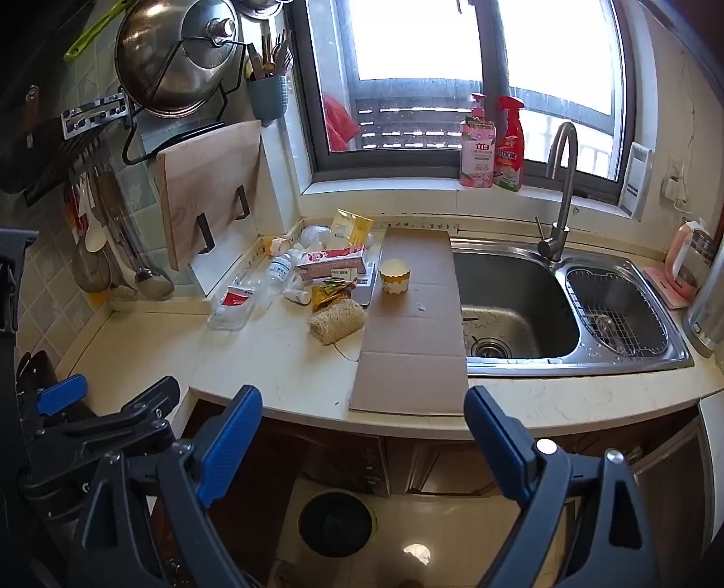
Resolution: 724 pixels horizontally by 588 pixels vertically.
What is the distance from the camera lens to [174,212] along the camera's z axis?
0.347 m

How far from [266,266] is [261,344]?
10.43 inches

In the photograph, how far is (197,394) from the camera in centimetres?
41.3

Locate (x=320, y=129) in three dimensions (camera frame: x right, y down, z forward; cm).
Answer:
(-13.0, -55.5, 71.1)

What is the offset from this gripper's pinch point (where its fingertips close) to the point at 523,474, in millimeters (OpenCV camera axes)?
(48, 13, -66)

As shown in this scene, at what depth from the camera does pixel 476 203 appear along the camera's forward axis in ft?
2.124

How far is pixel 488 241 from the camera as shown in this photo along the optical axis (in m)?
0.644

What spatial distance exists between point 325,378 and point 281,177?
20.74 inches

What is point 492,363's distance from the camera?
389 millimetres

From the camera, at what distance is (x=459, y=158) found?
0.694 meters

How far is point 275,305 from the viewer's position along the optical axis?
0.546 meters

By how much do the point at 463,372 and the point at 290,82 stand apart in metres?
0.808

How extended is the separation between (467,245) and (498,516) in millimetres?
959

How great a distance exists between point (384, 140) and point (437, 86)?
0.794 ft

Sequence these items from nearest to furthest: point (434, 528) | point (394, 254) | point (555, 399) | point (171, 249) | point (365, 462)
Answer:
point (555, 399), point (171, 249), point (365, 462), point (394, 254), point (434, 528)

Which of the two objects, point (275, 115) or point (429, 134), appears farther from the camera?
point (429, 134)

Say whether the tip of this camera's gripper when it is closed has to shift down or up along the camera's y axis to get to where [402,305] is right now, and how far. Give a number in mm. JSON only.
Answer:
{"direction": "up", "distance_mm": 45}

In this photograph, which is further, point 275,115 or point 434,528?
point 434,528

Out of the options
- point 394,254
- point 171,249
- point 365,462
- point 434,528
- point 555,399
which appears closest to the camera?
point 555,399

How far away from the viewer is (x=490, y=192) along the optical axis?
2.038 ft

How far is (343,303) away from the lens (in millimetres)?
460

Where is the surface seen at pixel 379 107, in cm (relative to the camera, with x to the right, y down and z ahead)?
(4.9, -59.7, 65.2)

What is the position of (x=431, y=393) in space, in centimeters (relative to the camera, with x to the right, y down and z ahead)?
(9.2, 11.2, 35.8)

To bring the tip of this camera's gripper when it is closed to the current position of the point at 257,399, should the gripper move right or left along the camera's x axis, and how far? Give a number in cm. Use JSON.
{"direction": "left", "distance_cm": 4.8}

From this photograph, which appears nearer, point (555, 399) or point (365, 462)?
point (555, 399)

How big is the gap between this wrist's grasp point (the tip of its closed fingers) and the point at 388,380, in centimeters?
26.2

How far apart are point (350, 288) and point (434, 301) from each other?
15.4cm
